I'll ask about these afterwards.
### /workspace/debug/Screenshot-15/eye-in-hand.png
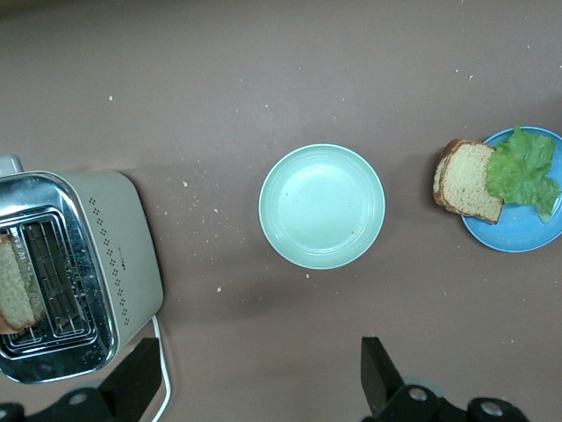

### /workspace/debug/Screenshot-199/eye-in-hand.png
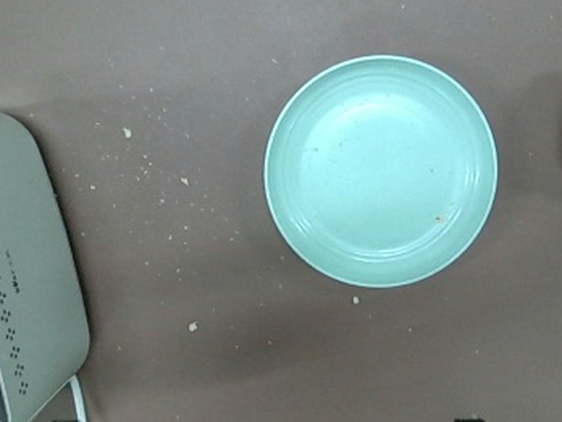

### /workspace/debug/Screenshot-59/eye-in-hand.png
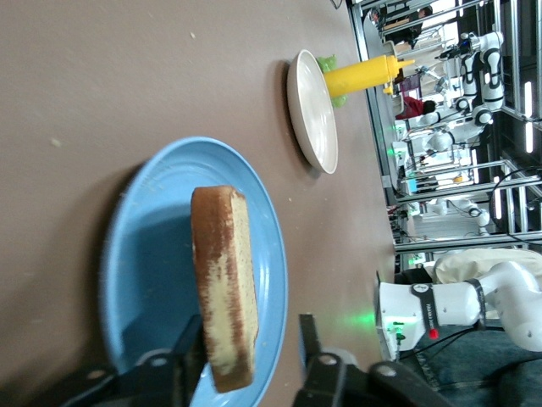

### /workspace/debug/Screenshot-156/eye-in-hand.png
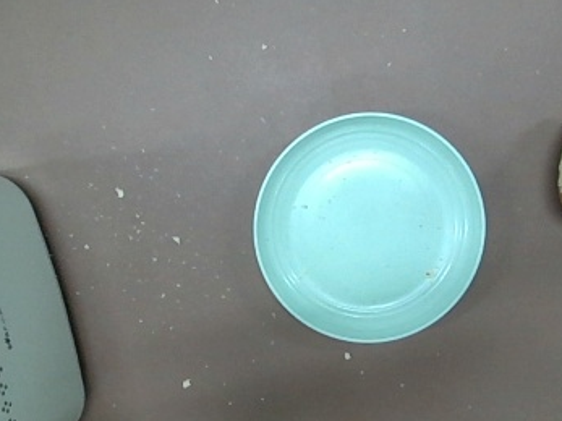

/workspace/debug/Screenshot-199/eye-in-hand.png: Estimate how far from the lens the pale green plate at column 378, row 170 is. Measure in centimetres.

54.6

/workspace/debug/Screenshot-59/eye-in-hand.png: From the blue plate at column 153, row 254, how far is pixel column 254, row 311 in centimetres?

7.1

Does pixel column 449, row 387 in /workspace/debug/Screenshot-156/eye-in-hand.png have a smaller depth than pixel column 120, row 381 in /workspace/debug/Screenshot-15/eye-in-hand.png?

No.

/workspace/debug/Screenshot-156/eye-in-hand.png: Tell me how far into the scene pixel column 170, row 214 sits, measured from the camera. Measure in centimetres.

56.8

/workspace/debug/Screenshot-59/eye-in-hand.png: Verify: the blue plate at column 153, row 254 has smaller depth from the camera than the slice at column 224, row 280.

No.

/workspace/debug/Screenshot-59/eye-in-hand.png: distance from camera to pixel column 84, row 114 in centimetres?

17.9

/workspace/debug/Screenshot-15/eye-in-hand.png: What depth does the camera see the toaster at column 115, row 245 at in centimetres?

43.4

